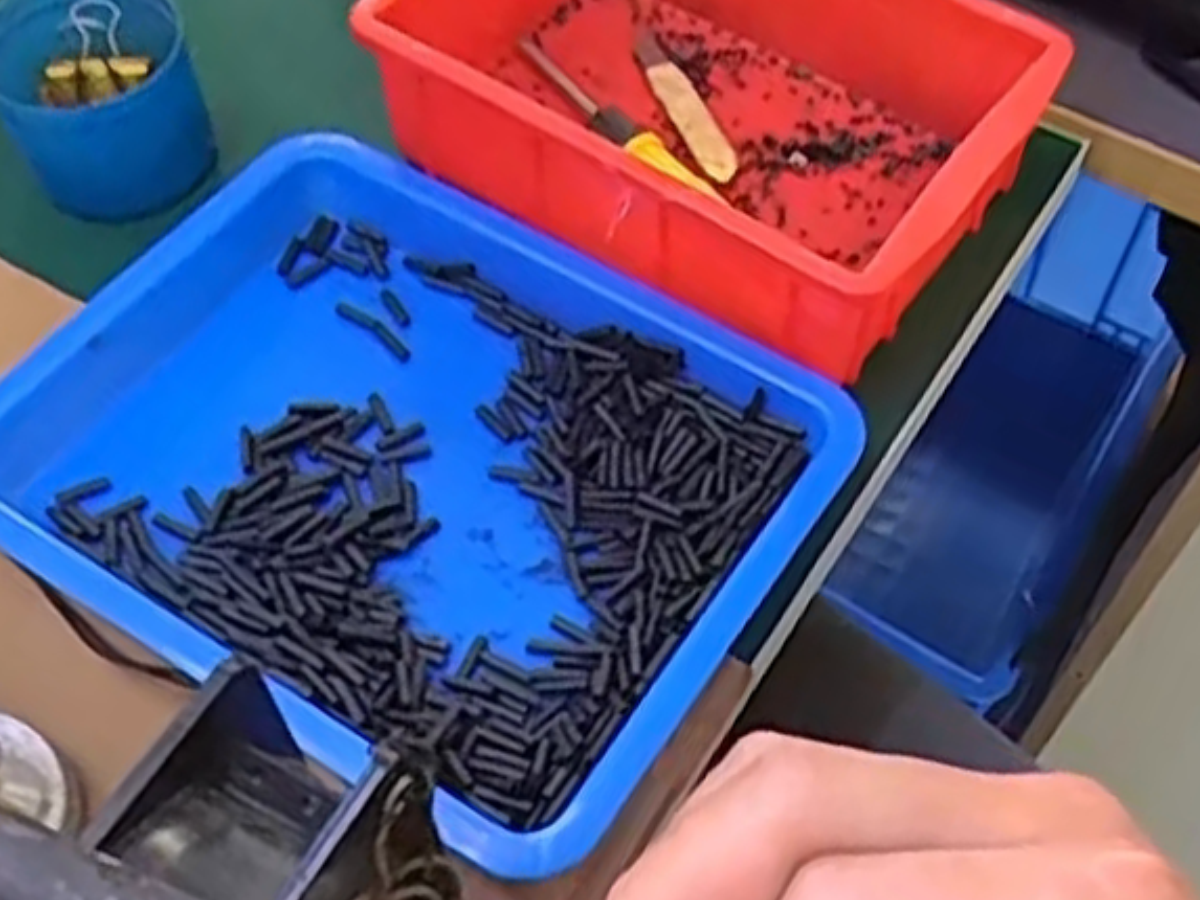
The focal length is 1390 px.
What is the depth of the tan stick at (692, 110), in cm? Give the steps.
Opposite edges: (639, 36), (730, 183)
True span ≈ 6.2 cm
Apparent span = √((730 - 639)² + (183 - 36)²) = 173 px
Depth = focal length · true span / apparent span = 1390 · 6.2 / 173 = 49.8 cm
